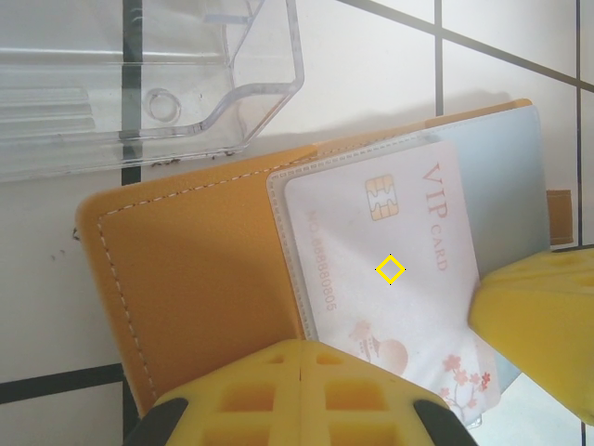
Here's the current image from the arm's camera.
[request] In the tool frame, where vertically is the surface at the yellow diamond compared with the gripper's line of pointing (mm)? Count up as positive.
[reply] 18
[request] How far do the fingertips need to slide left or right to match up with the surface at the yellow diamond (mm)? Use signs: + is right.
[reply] 24
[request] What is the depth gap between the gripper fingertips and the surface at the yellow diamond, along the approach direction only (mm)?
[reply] 14
